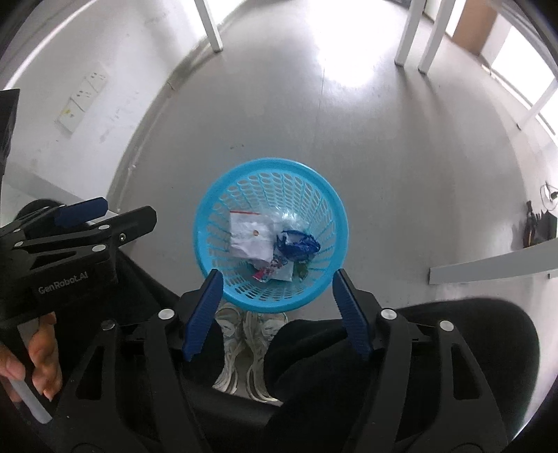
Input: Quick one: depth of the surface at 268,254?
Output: Approximately 46.4cm.
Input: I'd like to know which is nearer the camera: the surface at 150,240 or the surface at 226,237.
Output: Looks like the surface at 226,237.
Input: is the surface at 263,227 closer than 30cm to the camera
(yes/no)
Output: No
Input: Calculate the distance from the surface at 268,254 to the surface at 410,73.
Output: Around 111.0cm, point to point.
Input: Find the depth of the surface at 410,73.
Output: I'd estimate 73.1cm.
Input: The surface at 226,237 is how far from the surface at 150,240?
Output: I'd say 34.5cm.
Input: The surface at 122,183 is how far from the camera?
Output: Somewhere near 65.5cm.
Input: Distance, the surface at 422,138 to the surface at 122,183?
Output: Somewhere around 114.5cm.
